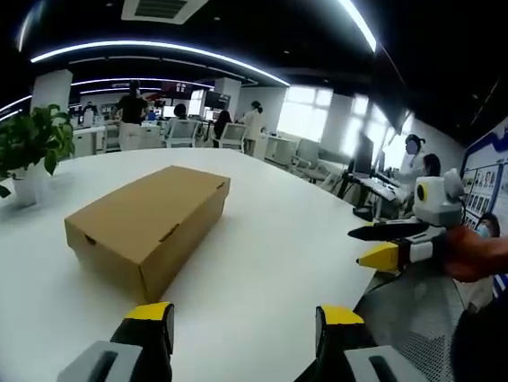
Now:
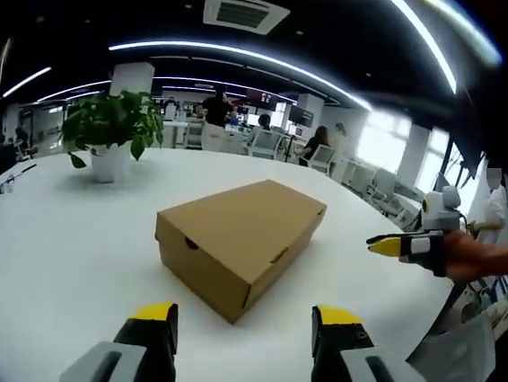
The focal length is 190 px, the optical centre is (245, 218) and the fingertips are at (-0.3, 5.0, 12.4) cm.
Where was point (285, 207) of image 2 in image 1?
[183, 187]
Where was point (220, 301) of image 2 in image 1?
[131, 286]
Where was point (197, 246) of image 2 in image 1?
[95, 241]
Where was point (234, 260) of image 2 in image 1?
[126, 245]
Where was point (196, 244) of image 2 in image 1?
[93, 239]
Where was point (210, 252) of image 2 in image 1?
[105, 243]
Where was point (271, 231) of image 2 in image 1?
[164, 212]
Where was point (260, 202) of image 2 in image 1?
[158, 188]
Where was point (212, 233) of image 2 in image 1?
[110, 226]
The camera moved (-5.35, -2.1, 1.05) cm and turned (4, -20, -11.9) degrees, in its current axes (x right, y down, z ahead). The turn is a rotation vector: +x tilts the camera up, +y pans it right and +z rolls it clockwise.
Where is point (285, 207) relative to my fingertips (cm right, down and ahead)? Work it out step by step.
In image 1: (183, 187)
Lens distortion: too large to triangulate
Depth ≈ 32.8 cm
Right of the camera ≈ 7.1 cm
Down from the camera ≈ -1.9 cm
Offset = (right, down, depth) − fingertips = (7.1, -1.9, 32.8) − (-0.3, 5.0, 12.4) = (7.4, -6.9, 20.4) cm
Is that point where the fingertips would close? no
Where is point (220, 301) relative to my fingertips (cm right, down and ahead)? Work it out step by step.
In image 1: (131, 286)
Lens distortion: too large to triangulate
Depth ≈ 20.7 cm
Right of the camera ≈ -3.0 cm
Down from the camera ≈ 9.8 cm
Offset = (right, down, depth) − fingertips = (-3.0, 9.8, 20.7) − (-0.3, 5.0, 12.4) = (-2.7, 4.8, 8.3) cm
Is that point where the fingertips would close? no
